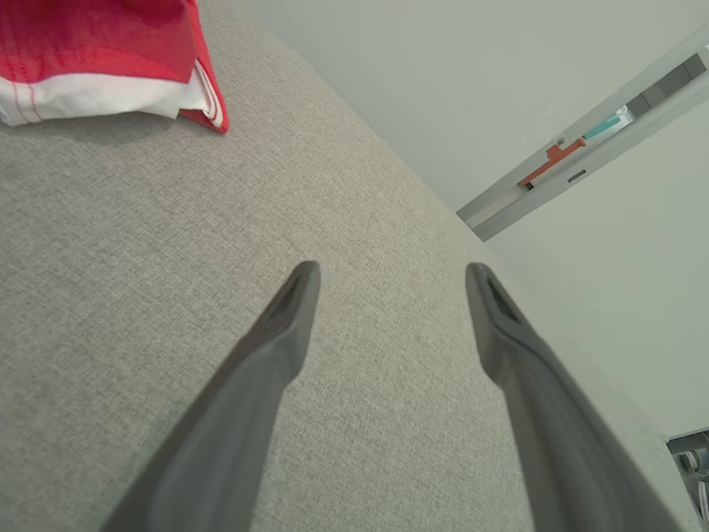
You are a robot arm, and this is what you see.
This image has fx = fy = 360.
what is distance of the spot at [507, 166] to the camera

68.3 centimeters

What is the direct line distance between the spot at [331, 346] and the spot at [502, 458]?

15.3 centimeters

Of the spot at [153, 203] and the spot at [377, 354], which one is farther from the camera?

The spot at [377, 354]

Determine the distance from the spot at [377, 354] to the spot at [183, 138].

17.5 centimeters

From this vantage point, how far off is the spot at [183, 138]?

21.7 centimeters

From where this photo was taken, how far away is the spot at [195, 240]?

18.9 centimeters

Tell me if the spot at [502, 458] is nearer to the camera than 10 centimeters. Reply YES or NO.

NO

